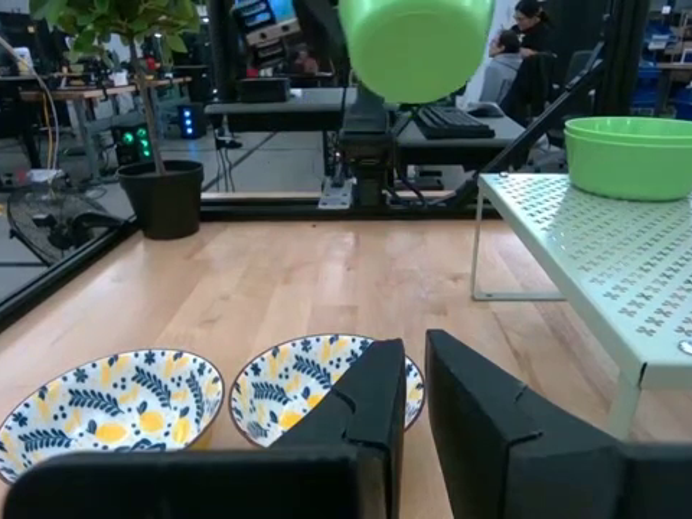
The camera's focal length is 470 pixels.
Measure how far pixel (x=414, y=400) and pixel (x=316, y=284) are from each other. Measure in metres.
I'd say 0.283 m.
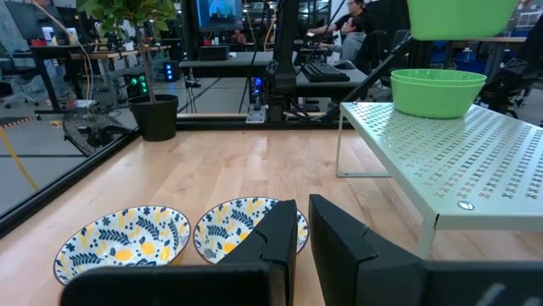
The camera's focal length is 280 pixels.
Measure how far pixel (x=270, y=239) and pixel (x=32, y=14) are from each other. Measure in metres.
I'd say 4.883 m.
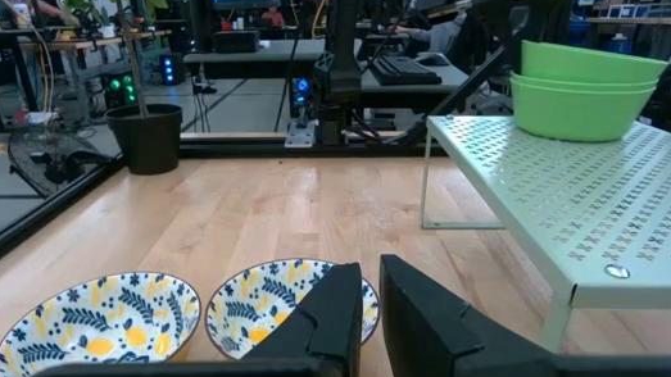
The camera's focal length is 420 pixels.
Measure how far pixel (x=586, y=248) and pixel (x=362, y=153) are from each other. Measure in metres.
I'd say 0.573 m.
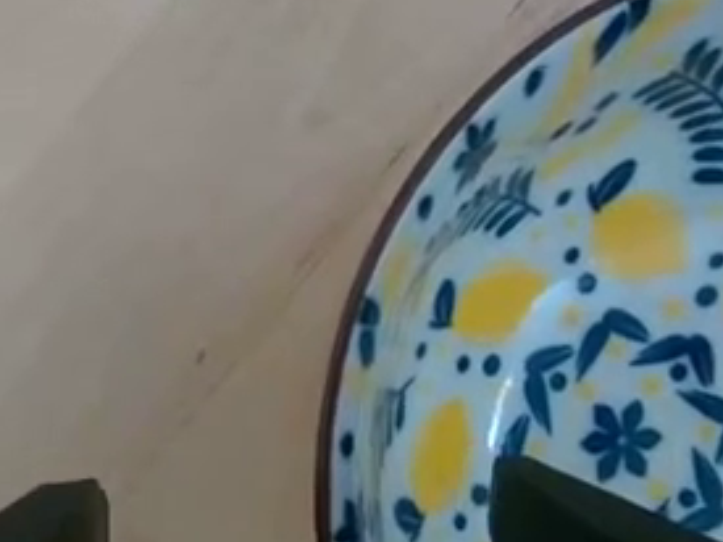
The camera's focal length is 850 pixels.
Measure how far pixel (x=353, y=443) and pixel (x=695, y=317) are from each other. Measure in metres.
I'd say 0.071 m.
